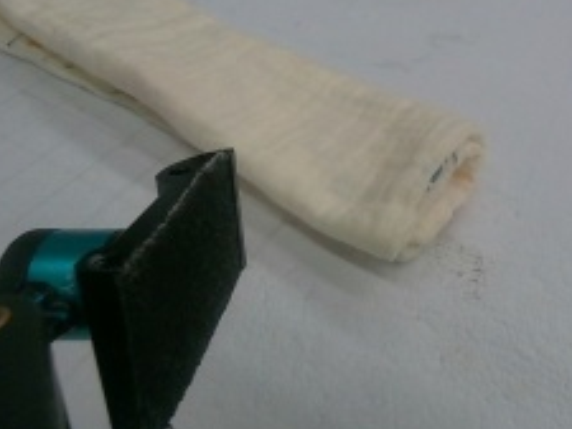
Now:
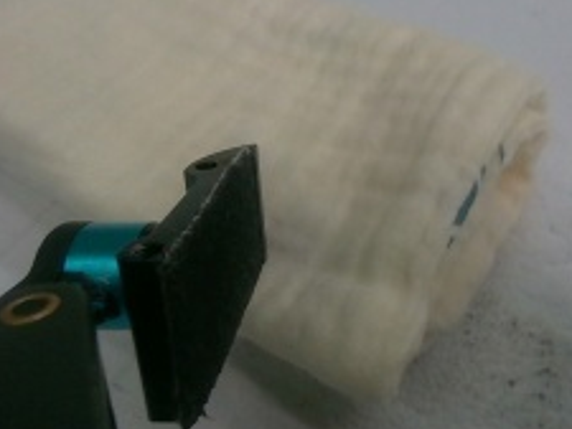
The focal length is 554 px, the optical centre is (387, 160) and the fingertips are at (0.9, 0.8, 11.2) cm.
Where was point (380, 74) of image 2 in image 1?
[393, 120]
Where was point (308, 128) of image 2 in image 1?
[353, 142]
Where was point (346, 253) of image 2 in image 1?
[374, 192]
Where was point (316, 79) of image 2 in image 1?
[357, 120]
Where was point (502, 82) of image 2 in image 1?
[457, 123]
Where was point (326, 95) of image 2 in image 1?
[363, 128]
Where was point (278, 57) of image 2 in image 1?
[332, 110]
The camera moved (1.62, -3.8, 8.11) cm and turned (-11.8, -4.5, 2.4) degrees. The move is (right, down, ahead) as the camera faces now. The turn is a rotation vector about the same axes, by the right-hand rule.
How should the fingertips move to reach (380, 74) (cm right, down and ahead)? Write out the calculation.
In image 1: (393, 120)
Lens distortion: small
Corrected for the turn = (393, 120) rotated by (11.8, 4.5, -2.4) degrees = (434, 0)
Parallax in y = 0 - 74 = -74 px
Pixels from centre = 0 - 160 = -160 px
Depth = (focal length * move down - pixels from centre * move ahead) / parallax = (554 * (-3.8) - (-160) * 8.11) / (-74) = (-2105.2 - (-1297.6)) / (-74) = -807.6 / (-74) = 10.9 cm
Right of the camera = (x - centre x) * depth / focal length = (380 - 387) * 10.9 / 554 = -0.1 cm
Down from the camera = (y - centre y) * depth / focal length = (74 - 160) * 10.9 / 554 = -1.7 cm
Offset = (right, down, depth) - fingertips = (-0.1, -1.7, 10.9) - (0.9, 0.8, 11.2) = (-1.0, -2.5, -0.3) cm
Would closing now pinch that exact spot? no
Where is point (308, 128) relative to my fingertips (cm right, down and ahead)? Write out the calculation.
In image 1: (353, 142)
Lens distortion: small
Corrected for the turn = (353, 142) rotated by (11.8, 4.5, -2.4) degrees = (393, 26)
Parallax in y = 26 - 128 = -102 px
Pixels from centre = 26 - 160 = -134 px
Depth = (focal length * move down - pixels from centre * move ahead) / parallax = (554 * (-3.8) - (-134) * 8.11) / (-102) = (-2105.2 - (-1086.74)) / (-102) = -1018.46 / (-102) = 10.0 cm
Right of the camera = (x - centre x) * depth / focal length = (308 - 387) * 10.0 / 554 = -1.4 cm
Down from the camera = (y - centre y) * depth / focal length = (128 - 160) * 10.0 / 554 = -0.6 cm
Offset = (right, down, depth) - fingertips = (-1.4, -0.6, 10.0) - (0.9, 0.8, 11.2) = (-2.3, -1.4, -1.2) cm
Would closing now pinch that exact spot? maybe
